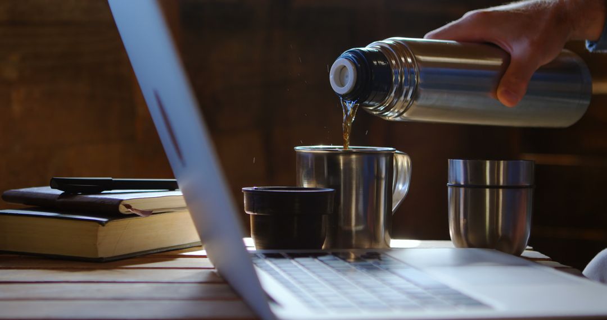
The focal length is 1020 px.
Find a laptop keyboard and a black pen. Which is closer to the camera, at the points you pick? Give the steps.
Laptop keyboard: pixel (361, 282), depth: about 74.9 cm
Black pen: pixel (110, 184), depth: about 96.0 cm
Compare the depths: 74.9 < 96.0
Closer to the camera: laptop keyboard
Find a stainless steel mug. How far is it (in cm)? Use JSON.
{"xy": [357, 190], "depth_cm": 93.6}
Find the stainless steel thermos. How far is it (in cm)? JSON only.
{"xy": [457, 85], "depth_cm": 99.4}
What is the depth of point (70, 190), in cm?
93.8
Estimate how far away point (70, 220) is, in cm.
88.4
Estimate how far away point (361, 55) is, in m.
0.929
